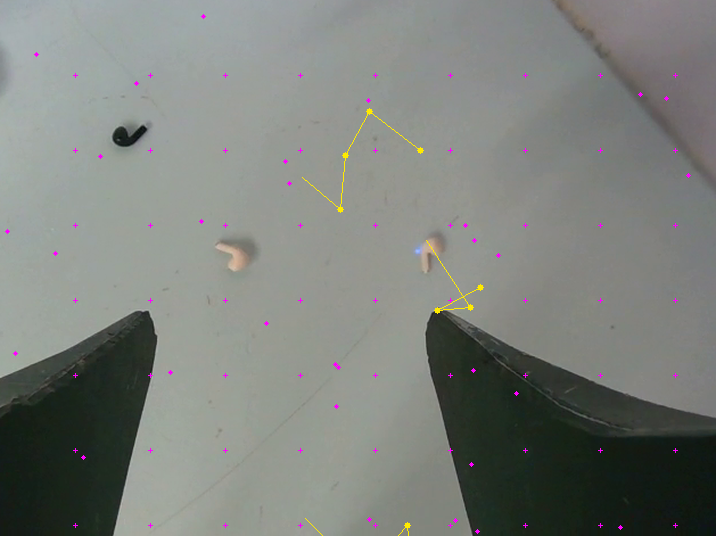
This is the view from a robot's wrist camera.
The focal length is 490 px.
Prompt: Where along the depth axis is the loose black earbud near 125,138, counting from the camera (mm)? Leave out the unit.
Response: 431

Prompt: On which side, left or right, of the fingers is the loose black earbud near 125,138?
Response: left

